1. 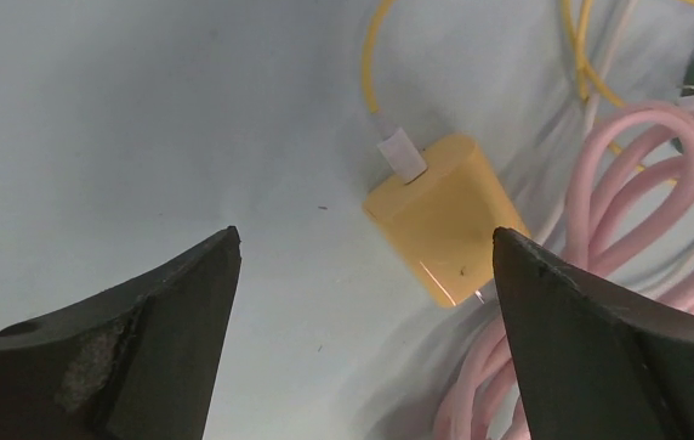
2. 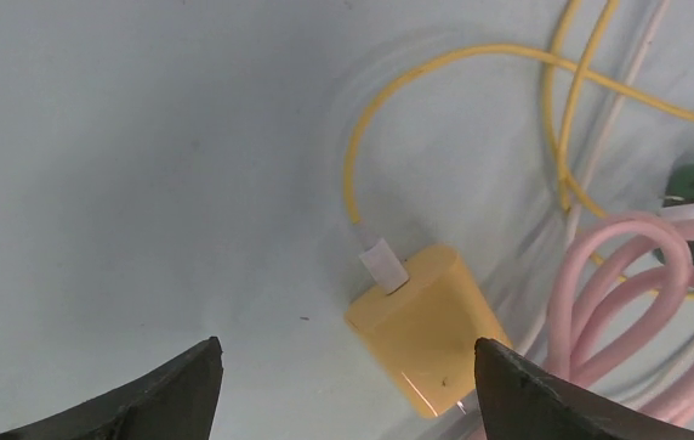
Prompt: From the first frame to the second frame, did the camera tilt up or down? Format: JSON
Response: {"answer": "up"}

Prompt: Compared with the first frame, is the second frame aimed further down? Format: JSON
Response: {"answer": "no"}

